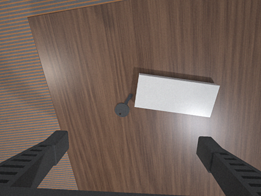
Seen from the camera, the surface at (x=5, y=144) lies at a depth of 124.6 centimetres.
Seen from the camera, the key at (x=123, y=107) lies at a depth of 30.0 centimetres.
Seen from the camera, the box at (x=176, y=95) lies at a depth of 26.9 centimetres.
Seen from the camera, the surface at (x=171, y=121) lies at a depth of 30.6 centimetres.
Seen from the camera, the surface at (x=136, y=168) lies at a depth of 34.3 centimetres.
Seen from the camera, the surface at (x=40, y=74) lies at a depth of 106.1 centimetres.
